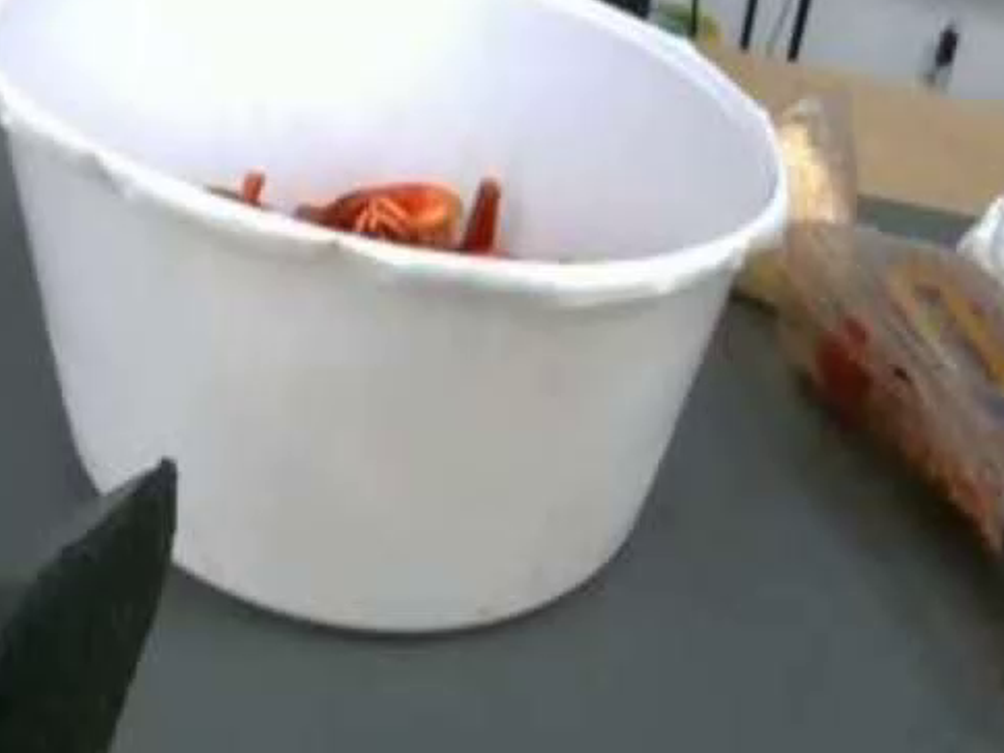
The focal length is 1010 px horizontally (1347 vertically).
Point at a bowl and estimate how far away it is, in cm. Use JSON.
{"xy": [363, 284], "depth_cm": 21.0}
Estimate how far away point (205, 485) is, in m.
0.25
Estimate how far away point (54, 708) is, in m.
0.09
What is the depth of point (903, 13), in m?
3.00
